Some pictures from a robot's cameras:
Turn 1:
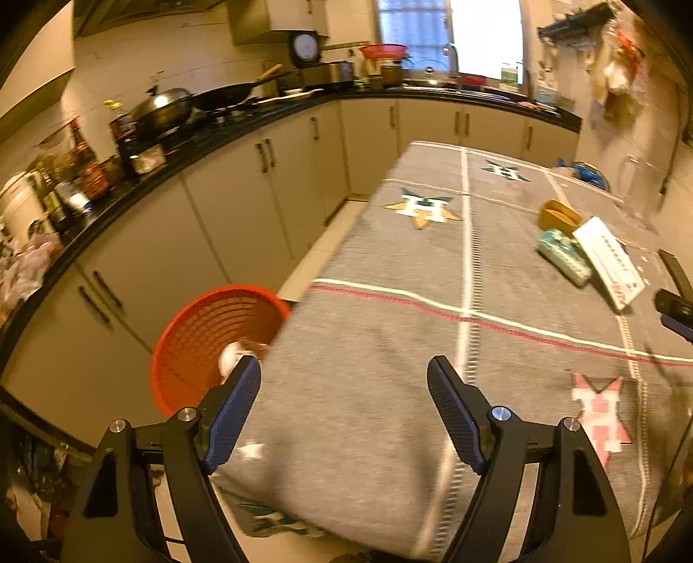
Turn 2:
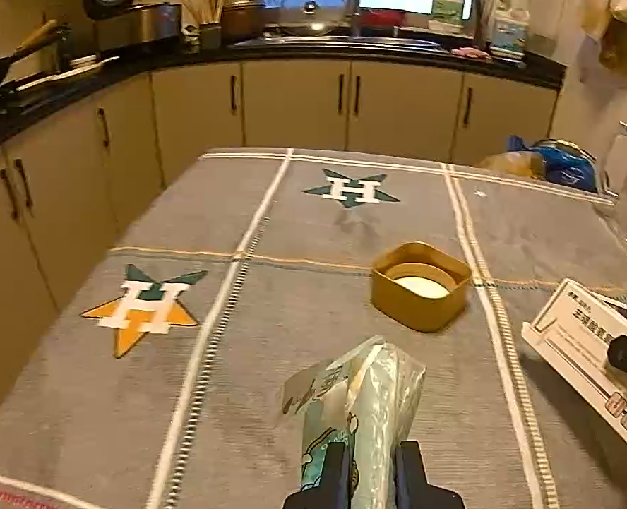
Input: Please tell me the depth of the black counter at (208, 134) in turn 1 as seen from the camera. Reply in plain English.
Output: Estimated at 73.8 centimetres.
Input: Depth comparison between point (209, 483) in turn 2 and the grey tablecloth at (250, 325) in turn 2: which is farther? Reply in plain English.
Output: The grey tablecloth at (250, 325) in turn 2 lies farther out.
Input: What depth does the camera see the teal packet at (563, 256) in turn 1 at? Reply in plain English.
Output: About 23.0 centimetres.
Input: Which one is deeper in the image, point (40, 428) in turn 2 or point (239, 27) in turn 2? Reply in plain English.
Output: Point (239, 27) in turn 2 is more distant.
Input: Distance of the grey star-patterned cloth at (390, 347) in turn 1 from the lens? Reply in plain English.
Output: I'd say 19.8 centimetres.
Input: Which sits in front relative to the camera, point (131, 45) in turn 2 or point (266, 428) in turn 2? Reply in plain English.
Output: That's point (266, 428) in turn 2.
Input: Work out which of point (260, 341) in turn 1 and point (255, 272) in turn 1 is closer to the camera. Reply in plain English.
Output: Point (260, 341) in turn 1 sits closer.
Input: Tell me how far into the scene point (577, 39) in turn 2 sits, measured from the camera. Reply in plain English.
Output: Somewhere near 110.1 centimetres.
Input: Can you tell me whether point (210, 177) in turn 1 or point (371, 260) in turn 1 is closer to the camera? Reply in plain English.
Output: Going with point (371, 260) in turn 1.
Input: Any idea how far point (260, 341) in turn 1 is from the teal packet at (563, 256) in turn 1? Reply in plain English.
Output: ~43.9 centimetres
